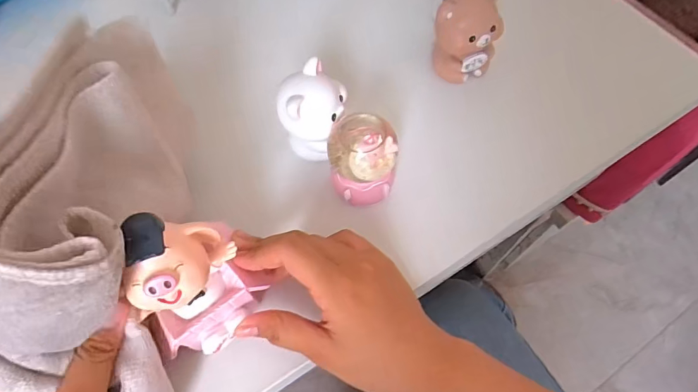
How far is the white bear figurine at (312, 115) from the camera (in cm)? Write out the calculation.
Opposite edges: (312, 57), (311, 160)
Actual size ≈ 7.1 cm
Apparent size = √((312 − 311)² + (160 − 57)²) = 103 px
Focal length ≈ 430 px
Depth = focal length × actual size ÷ apparent size = 430 × 7.1 ÷ 103 = 29.6 cm
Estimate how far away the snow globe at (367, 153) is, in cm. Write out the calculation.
Opposite edges: (362, 113), (362, 205)
Actual size ≈ 6.1 cm
Apparent size = 205 − 113 = 92 px
Depth = focal length × actual size ÷ apparent size = 430 × 6.1 ÷ 92 = 28.5 cm
